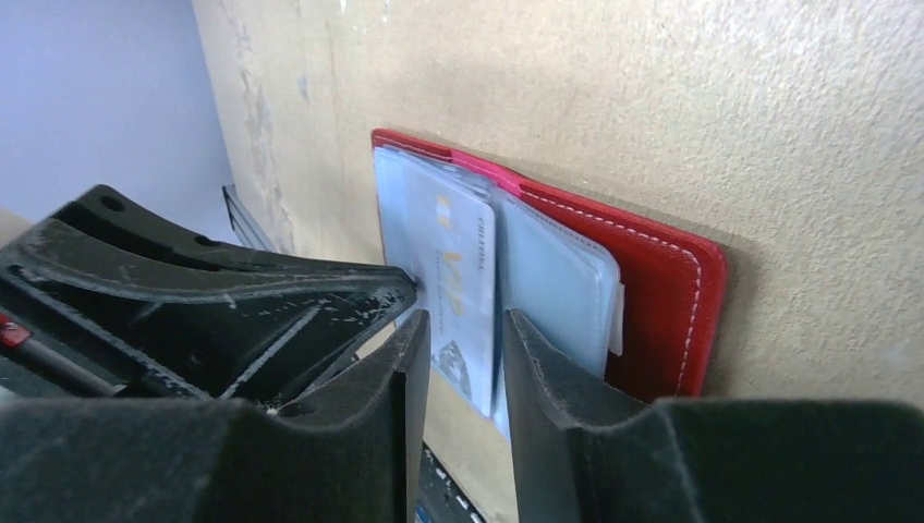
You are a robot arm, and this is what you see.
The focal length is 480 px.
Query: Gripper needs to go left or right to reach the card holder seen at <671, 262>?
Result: right
